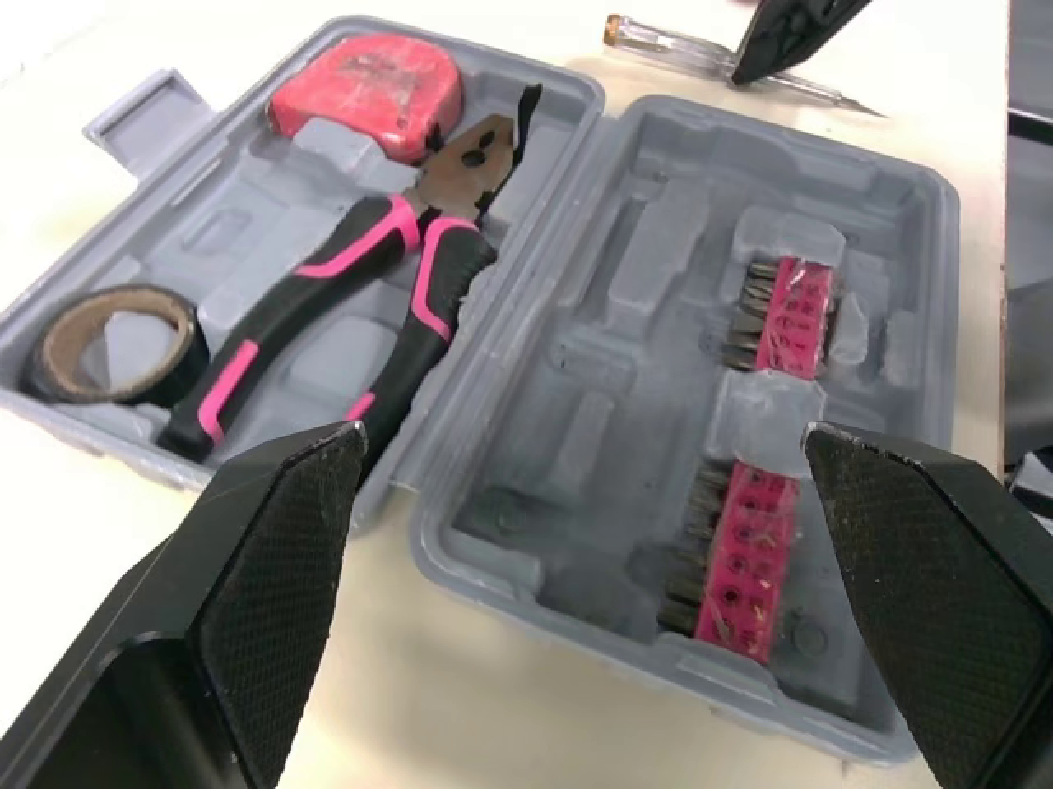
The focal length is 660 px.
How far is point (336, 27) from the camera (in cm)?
25.7
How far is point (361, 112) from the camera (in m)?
0.23
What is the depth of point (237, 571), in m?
0.06
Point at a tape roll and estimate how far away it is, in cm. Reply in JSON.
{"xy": [53, 378], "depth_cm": 17.2}
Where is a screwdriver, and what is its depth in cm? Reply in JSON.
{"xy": [693, 56], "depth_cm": 28.9}
